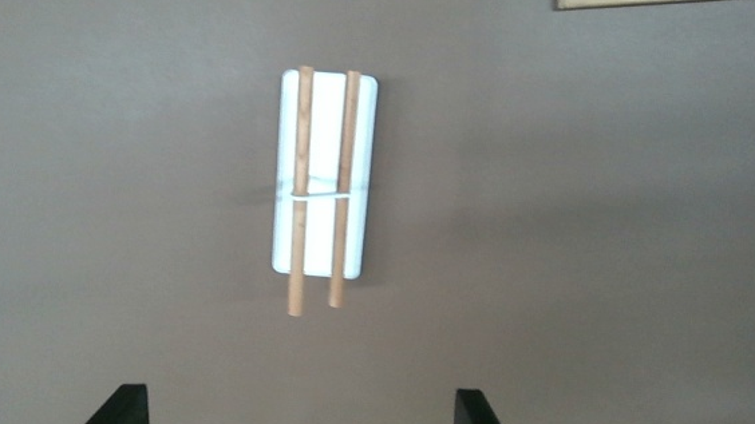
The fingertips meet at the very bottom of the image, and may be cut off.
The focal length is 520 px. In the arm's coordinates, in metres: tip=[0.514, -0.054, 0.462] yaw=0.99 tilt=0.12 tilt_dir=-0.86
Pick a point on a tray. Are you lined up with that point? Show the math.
Tray: at (324, 174)
Spot straight below the gripper: (336, 209)
Gap right in the picture ≈ -0.014 m
Gap up in the picture ≈ 0.032 m
Picture right, in the arm's axes = (cos(yaw), sin(yaw)) = (cos(0.99), sin(0.99)) = (0.549, 0.836)
Picture up, in the arm's axes = (-sin(yaw), cos(yaw)) = (-0.836, 0.549)
Move = gap right × picture right + gap up × picture up = -0.014 × (0.549, 0.836) + 0.032 × (-0.836, 0.549) = (-0.034, 0.006) m
New position = tip + move = (0.514, -0.054) + (-0.034, 0.006) = (0.480, -0.048) m
Distance to move = √((-0.034)² + 0.006²) = 0.035 m
Lined up (within 0.02 m)? 0.035 ≥ 0.02, so no
